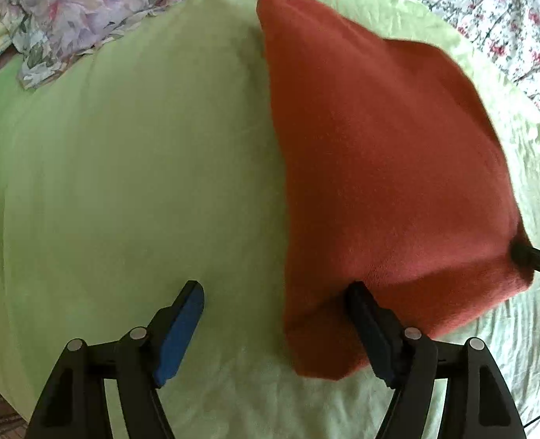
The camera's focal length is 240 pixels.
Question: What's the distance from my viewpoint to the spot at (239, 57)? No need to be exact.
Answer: About 18 cm.

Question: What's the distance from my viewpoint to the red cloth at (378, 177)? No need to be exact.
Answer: About 11 cm.

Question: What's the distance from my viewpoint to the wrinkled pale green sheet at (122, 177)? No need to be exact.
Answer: About 13 cm.

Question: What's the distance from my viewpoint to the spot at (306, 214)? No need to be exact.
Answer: About 11 cm.

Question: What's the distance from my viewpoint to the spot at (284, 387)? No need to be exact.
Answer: About 11 cm.

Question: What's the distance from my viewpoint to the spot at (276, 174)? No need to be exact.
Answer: About 15 cm.

